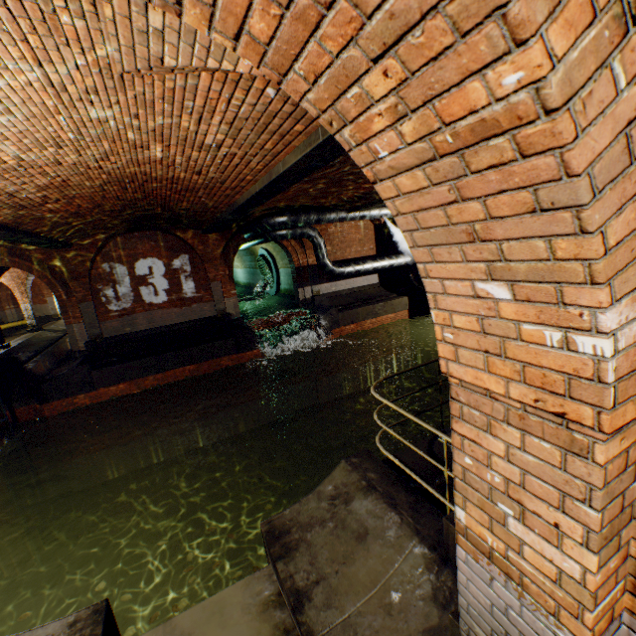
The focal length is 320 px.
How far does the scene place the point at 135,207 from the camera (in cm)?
811

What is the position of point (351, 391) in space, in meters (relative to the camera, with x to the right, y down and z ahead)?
(1.71, 3.74, 16.30)

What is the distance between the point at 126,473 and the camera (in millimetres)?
12156

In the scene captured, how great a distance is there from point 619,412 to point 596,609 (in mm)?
885

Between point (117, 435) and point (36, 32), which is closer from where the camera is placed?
point (36, 32)

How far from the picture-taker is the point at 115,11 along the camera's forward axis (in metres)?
1.94

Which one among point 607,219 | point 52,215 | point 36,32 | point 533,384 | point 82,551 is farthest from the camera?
point 82,551

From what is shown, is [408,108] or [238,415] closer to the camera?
[408,108]

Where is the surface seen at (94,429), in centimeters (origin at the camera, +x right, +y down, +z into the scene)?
(-807, 405, 1151)

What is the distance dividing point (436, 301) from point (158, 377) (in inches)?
505

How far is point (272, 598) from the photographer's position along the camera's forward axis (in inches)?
134

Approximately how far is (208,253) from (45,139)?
10.6m

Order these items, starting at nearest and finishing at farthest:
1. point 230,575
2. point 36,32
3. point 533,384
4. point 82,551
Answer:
point 533,384 → point 36,32 → point 230,575 → point 82,551

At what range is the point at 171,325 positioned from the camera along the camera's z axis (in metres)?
14.1

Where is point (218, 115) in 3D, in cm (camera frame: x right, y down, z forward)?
(-105, -212, 333)

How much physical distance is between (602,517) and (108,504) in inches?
571

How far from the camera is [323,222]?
12117mm

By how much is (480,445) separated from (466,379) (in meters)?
0.35

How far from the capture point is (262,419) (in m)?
14.4

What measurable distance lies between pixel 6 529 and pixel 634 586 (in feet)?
45.5

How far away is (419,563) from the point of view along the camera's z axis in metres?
2.97

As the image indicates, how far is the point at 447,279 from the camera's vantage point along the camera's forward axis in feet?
4.50

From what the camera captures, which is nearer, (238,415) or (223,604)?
(223,604)
